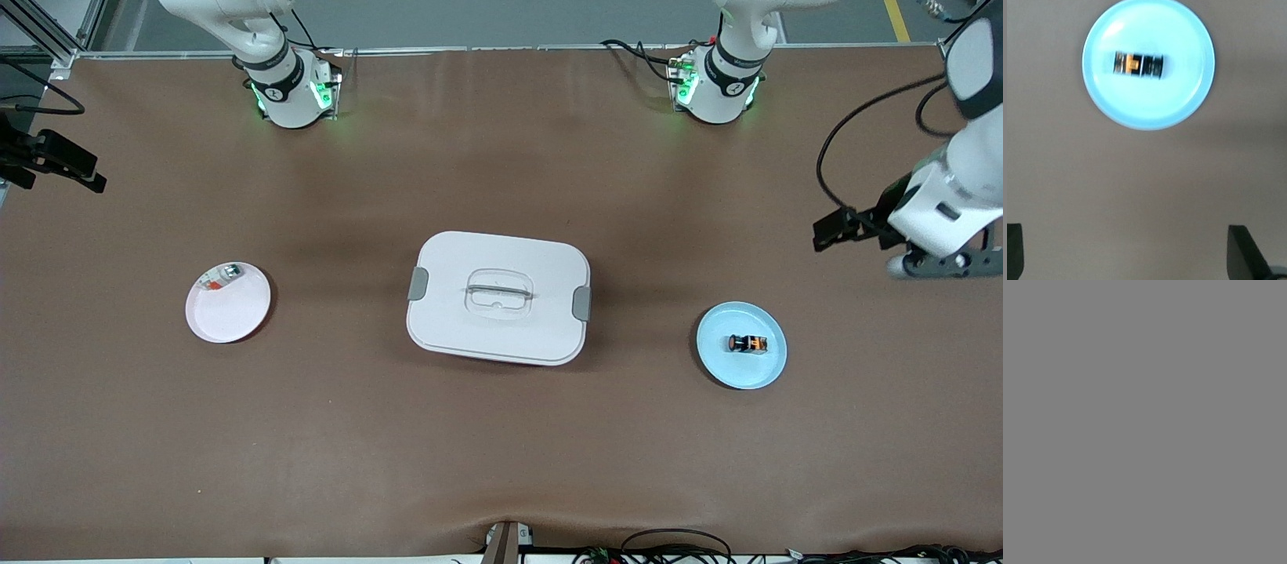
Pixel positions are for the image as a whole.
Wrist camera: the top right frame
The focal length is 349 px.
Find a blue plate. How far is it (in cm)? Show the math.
Location: (1126, 105)
Edges: (1082, 62), (1214, 62)
Size in the image = 1214 − 1082 = 132 px
Real size ≈ 18.6 cm
Depth = focal length × real size / size in the image = 349 × 18.6 / 132 = 49.2 cm
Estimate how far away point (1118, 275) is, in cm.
58.2
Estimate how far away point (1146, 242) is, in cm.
56.8
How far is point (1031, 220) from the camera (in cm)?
56.4
